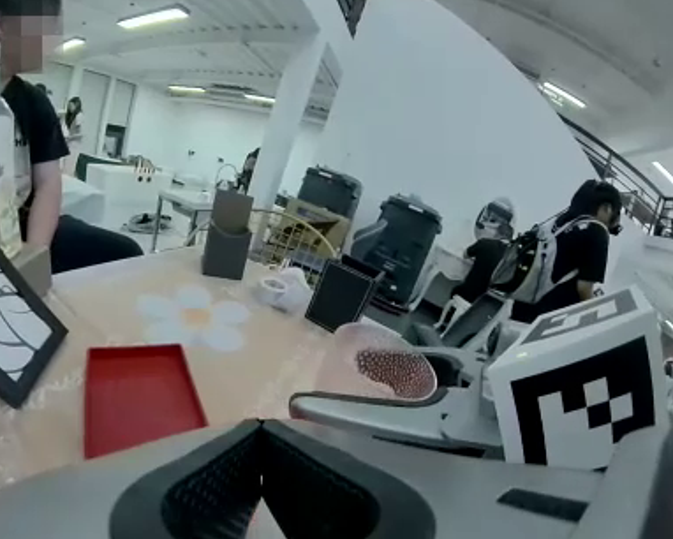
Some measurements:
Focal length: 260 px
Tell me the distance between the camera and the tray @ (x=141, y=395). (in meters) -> 0.184
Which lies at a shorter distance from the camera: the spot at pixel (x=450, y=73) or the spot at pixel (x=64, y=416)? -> spot at pixel (x=64, y=416)
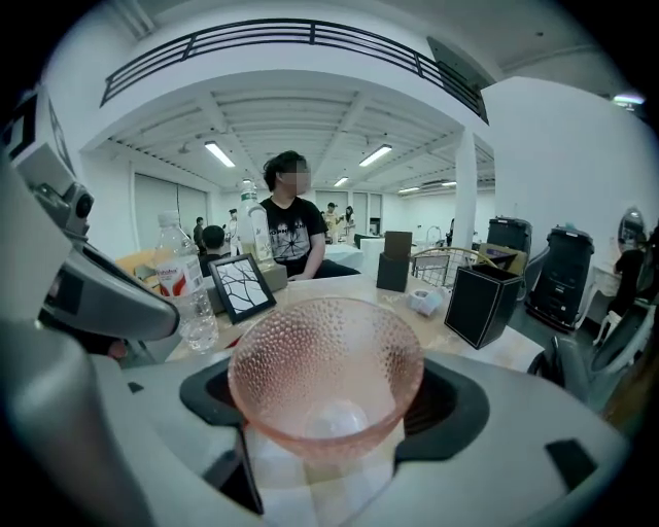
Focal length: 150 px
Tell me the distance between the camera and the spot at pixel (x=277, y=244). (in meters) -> 0.835
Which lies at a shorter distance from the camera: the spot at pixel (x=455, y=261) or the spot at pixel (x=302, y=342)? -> spot at pixel (x=302, y=342)
